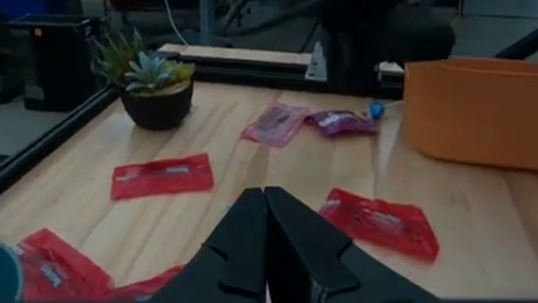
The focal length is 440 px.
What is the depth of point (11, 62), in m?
2.69
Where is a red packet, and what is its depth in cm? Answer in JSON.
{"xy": [163, 177], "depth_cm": 48.5}
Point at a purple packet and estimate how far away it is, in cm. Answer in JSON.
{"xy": [332, 121], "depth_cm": 57.4}
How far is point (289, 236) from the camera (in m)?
0.08
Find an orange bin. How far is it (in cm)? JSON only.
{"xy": [518, 115], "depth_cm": 44.3}
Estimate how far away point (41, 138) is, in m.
0.55
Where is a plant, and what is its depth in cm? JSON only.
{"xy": [156, 74], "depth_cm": 54.1}
